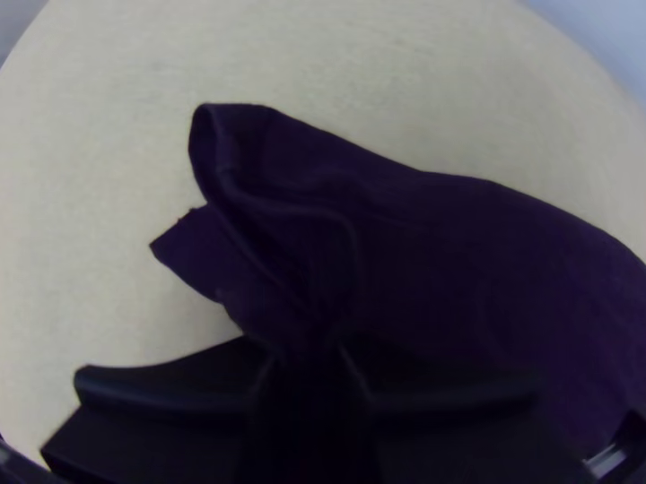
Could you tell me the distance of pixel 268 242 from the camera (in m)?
0.101

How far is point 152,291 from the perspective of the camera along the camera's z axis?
10.7 cm

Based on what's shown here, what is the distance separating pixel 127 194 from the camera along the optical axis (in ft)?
0.360

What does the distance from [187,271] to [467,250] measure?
0.107m

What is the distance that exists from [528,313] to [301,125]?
0.418ft

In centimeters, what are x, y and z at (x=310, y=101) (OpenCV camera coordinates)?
(-0.5, -6.1, 12.4)

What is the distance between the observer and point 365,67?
13.1cm

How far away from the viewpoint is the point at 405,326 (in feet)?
0.336

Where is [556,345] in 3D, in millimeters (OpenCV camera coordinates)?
(114, 49, 112)

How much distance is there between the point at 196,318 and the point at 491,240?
120 mm

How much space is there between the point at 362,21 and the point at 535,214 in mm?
132

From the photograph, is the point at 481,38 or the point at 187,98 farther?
the point at 481,38

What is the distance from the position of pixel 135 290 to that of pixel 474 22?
0.800 feet

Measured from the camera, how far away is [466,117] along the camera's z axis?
134 millimetres

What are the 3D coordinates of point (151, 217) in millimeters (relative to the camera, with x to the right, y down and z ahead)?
(-68, -10, 110)

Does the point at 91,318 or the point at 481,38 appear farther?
the point at 481,38

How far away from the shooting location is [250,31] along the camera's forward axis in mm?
126

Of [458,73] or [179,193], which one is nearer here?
[179,193]

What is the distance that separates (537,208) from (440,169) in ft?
0.178

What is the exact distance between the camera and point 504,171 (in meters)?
0.133

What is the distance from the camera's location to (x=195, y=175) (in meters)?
0.113
